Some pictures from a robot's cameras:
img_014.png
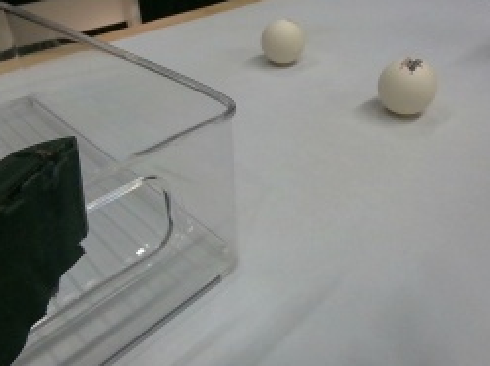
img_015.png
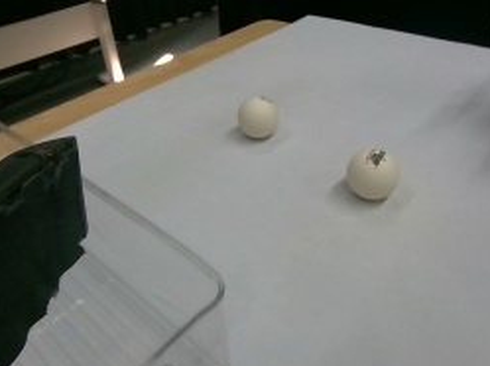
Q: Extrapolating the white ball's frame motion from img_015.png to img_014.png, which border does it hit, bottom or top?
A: top
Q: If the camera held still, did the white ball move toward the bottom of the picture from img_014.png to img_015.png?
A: yes
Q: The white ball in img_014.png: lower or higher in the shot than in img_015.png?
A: higher
